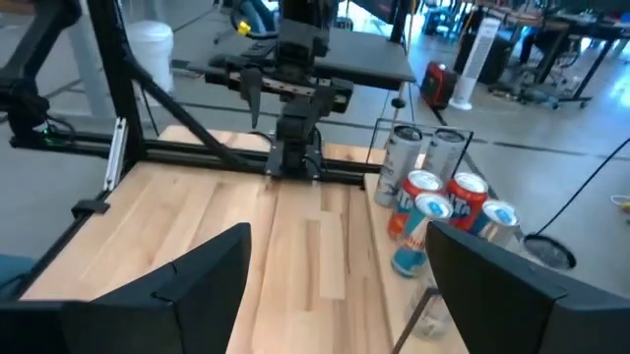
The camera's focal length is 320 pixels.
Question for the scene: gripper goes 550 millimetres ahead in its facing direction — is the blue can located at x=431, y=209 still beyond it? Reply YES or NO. NO
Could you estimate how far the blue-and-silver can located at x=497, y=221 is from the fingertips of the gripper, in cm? 40.5 centimetres
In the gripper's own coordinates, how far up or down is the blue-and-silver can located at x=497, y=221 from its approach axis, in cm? 15.2 centimetres down
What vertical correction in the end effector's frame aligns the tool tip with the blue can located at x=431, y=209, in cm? 13.7 centimetres down
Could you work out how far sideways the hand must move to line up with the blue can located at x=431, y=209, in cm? 15.1 centimetres to the right
